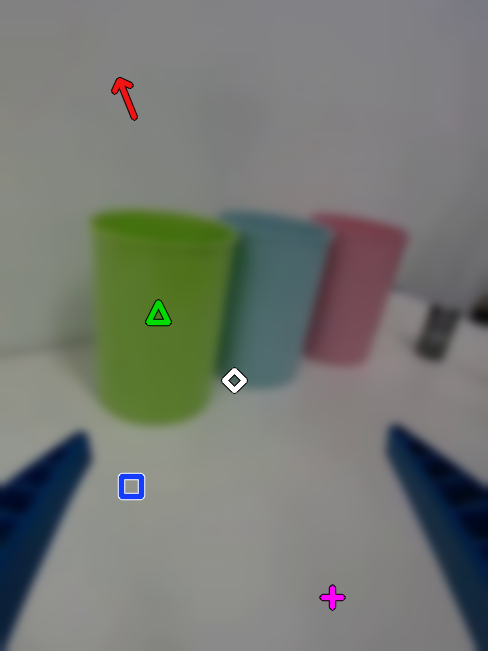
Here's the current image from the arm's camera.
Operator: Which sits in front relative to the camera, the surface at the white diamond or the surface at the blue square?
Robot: surface at the blue square
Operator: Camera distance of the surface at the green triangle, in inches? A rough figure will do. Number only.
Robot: 16
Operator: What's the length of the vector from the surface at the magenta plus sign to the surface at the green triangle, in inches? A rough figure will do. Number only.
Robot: 11
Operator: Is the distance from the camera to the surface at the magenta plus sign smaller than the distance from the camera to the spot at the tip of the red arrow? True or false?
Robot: True
